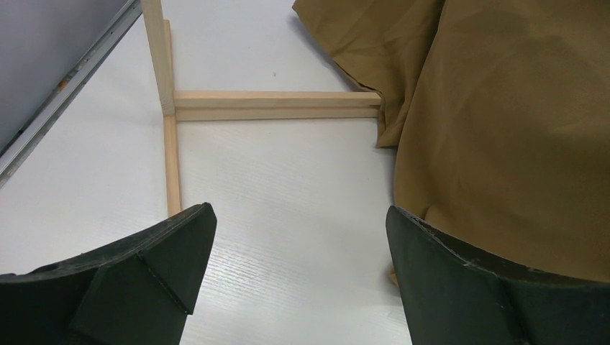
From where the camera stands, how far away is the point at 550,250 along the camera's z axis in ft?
0.818

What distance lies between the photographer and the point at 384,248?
0.379 m

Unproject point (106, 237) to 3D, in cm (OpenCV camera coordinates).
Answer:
(-19.5, 5.9, 29.6)

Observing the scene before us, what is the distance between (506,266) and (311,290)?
0.280 m

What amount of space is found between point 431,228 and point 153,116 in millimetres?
346

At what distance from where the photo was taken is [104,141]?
33.2 centimetres

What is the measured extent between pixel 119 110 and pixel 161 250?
319 millimetres

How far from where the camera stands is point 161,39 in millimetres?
255

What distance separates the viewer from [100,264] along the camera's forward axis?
7.5 cm

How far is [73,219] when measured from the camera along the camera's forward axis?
11.58 inches

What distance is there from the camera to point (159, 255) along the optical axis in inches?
3.79

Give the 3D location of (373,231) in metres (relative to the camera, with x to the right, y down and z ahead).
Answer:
(0.079, 0.067, 0.384)

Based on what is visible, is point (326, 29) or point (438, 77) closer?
point (438, 77)

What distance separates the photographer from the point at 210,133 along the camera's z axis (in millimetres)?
372

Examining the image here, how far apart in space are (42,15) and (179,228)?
367 millimetres

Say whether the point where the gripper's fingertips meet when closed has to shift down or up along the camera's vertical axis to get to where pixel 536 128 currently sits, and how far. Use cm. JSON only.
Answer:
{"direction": "up", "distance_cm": 5.4}

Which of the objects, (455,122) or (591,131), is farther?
(455,122)

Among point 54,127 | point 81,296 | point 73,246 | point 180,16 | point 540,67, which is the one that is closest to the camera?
point 81,296

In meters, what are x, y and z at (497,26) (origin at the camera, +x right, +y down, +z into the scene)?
(0.161, -0.128, 0.264)

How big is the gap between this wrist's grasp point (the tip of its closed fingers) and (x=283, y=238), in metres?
0.206

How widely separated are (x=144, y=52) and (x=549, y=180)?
17.75 inches

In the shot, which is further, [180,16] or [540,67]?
[180,16]

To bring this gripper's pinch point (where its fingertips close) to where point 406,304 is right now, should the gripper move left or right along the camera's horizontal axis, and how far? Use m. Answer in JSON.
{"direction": "right", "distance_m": 0.041}

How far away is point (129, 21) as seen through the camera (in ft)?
1.362

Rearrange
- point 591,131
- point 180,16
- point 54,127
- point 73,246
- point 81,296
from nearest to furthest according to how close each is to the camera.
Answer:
point 81,296 < point 591,131 < point 73,246 < point 54,127 < point 180,16

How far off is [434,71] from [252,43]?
0.258m

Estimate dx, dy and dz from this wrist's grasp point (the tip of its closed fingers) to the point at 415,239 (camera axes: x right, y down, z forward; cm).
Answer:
(4.1, 0.5, -4.4)
